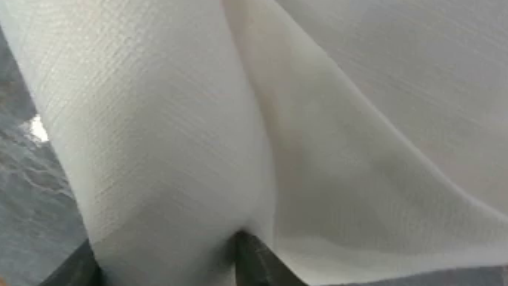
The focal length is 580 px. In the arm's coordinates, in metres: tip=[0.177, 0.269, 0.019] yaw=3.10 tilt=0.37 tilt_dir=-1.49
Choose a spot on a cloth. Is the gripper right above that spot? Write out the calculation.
Cloth: pixel (342, 34)
Going straight down, the gripper lands at: (173, 246)
Error right in the image ≈ 0.038 m
Error up in the image ≈ 0.054 m
Image right, in the arm's axes = (cos(yaw), sin(yaw)) = (cos(3.10), sin(3.10)) = (-0.999, 0.042)
Image up, in the arm's axes = (-sin(yaw), cos(yaw)) = (-0.042, -0.999)
Move = error right × image right + error up × image up = 0.038 × (-0.999, 0.042) + 0.054 × (-0.042, -0.999) = (-0.040, -0.052) m
Goal = tip + move = (0.177, 0.269) + (-0.040, -0.052) = (0.137, 0.217) m
Length of the move = √((-0.040)² + (-0.052)²) = 0.066 m
Lined up (within 0.02 m)? 0.066 ≥ 0.02, so no
